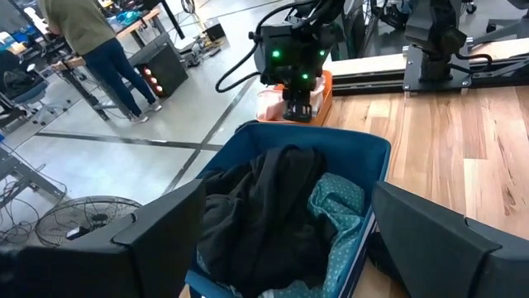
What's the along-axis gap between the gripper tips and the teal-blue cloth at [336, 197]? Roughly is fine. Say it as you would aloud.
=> twenty-seven centimetres
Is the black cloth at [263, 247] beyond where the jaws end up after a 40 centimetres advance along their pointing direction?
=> no
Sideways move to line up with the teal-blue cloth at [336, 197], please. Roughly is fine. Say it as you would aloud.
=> right by ten centimetres
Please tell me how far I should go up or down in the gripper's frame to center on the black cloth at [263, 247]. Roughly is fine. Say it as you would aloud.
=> down by twenty centimetres
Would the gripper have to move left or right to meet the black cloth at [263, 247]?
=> left
